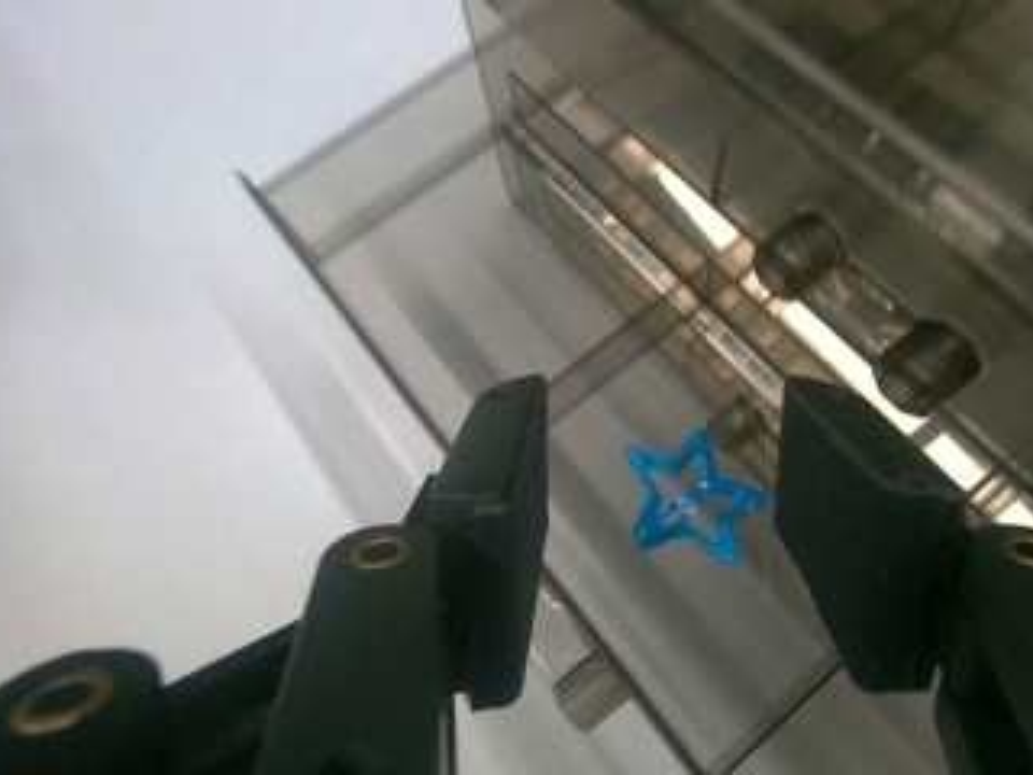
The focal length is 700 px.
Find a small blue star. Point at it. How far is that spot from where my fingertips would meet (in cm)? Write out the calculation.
Where the fingertips would meet: at (645, 441), depth ≈ 11.2 cm
Small blue star: at (663, 524), depth ≈ 17.8 cm
Forward = object depth - fingertip depth = 17.8 - 11.2 = 6.6 cm
Right of the fingertips ≈ 1.0 cm
Down from the fingertips ≈ 2.6 cm
Straight-line distance = √(forward² + right² + down²) = √(6.6² + 1.0² + 2.6²) = 7.2 cm
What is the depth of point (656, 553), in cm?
17.6
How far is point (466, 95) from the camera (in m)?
0.246
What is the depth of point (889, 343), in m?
0.102
